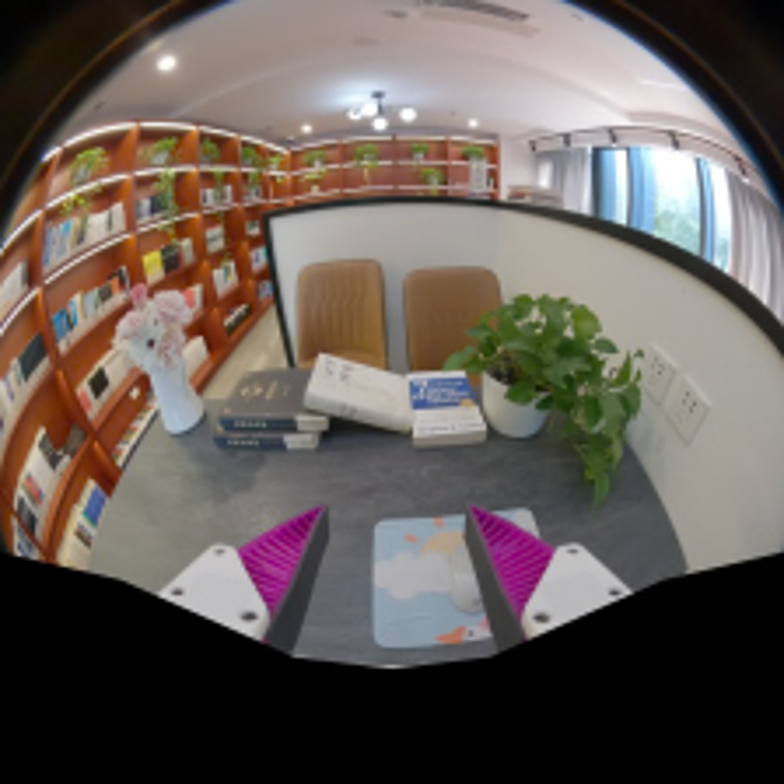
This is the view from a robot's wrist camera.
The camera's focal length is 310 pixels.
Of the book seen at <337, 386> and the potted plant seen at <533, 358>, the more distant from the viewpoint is the book.
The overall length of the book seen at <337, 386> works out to one hundred ninety-three millimetres.
